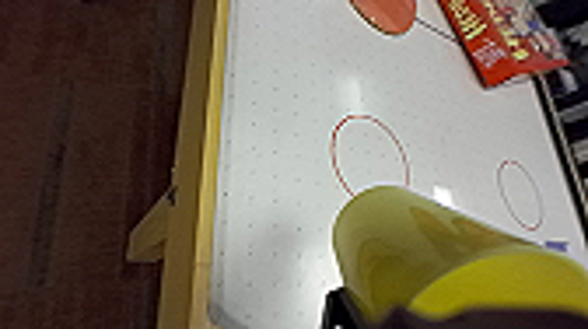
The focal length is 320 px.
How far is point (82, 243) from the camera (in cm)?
85.8
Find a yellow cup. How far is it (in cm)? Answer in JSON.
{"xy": [432, 264], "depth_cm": 9.8}
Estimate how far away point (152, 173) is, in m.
1.00
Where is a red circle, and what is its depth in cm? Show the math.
Position in the image: (530, 229)
Edges: (504, 161), (538, 230)
Size in pixels = √((538 − 504)² + (230 − 161)²) = 77 px
Actual size ≈ 13.2 cm
Depth = focal length × actual size / size in pixels = 320 × 13.2 / 77 = 54.9 cm
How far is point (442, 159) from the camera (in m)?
0.47
